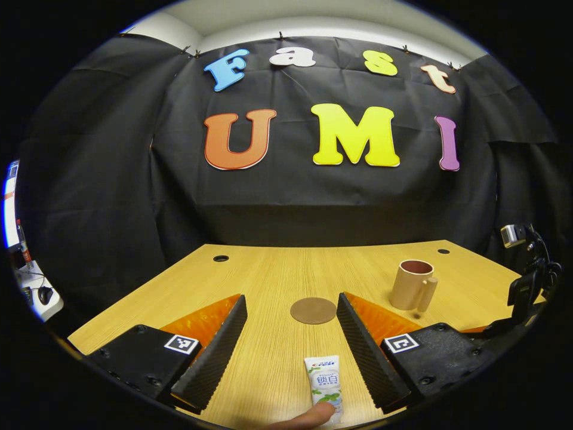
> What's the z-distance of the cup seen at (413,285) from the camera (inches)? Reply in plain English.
From where the picture was taken, the cup seen at (413,285) is about 10.1 inches away.
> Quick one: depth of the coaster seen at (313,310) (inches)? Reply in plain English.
The coaster seen at (313,310) is at a depth of 12.3 inches.
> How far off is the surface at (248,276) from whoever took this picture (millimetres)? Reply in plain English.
The z-distance from the camera to the surface at (248,276) is 453 millimetres.
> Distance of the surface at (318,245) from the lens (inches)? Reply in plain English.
The surface at (318,245) sits 27.0 inches from the camera.
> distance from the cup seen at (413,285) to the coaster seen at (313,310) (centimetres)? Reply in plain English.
Measured point to point, the cup seen at (413,285) and the coaster seen at (313,310) are 19.1 centimetres apart.
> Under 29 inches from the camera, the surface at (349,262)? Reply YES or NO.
YES
